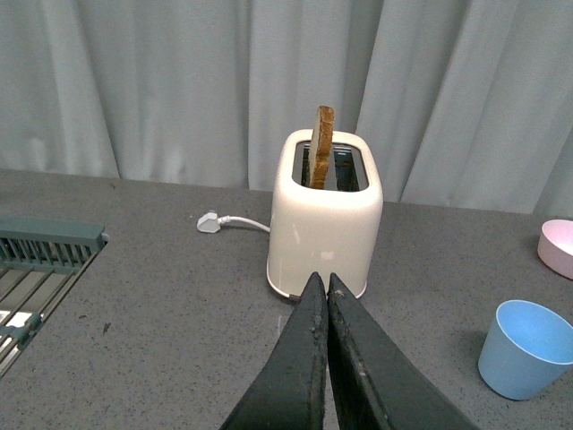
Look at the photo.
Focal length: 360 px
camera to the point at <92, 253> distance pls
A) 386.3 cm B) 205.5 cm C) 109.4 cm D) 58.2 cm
D)
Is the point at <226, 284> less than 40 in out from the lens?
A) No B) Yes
B)
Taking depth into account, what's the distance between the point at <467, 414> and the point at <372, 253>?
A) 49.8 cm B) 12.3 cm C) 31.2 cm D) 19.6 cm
D)
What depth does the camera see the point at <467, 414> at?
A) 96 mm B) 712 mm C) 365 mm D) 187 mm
C)
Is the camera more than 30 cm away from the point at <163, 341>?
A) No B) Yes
B)
